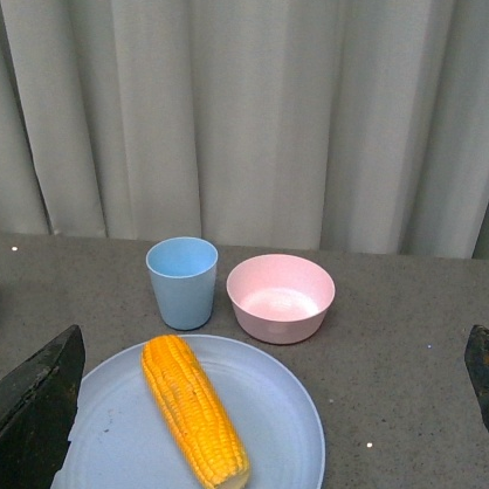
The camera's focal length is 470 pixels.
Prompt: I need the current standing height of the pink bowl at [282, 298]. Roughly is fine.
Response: 4 cm.

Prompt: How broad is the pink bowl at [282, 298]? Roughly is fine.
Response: 11 cm.

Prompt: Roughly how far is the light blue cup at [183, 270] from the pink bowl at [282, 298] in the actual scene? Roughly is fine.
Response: 12 cm.

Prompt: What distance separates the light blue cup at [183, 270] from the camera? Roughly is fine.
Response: 55 cm.

